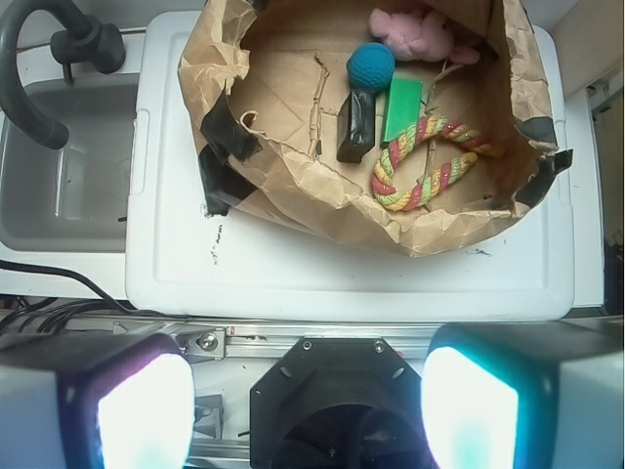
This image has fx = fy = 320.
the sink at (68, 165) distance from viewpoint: 310 millimeters
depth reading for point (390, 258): 287 millimeters
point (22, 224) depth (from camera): 304 millimeters
